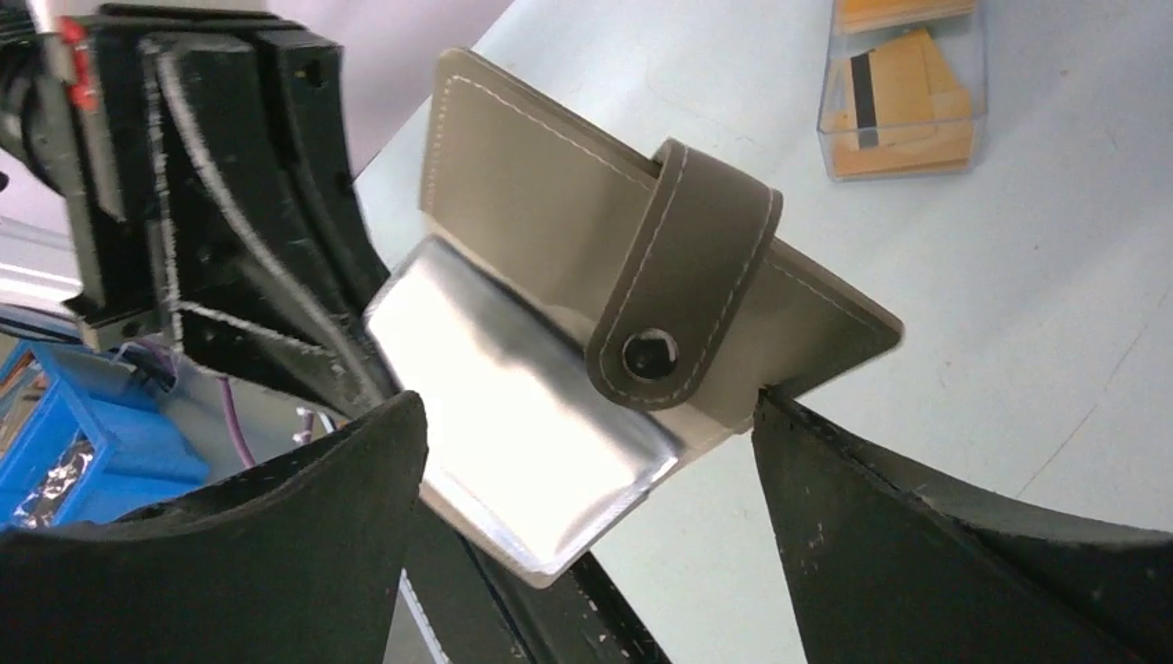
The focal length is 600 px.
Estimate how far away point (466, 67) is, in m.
0.13
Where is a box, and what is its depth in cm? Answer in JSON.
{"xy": [902, 109], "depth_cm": 42.1}
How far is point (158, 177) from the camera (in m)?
0.16
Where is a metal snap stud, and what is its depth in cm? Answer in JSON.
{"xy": [649, 346], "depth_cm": 13.0}
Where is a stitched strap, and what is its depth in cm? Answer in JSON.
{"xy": [714, 210], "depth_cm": 11.7}
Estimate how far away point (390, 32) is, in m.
0.69
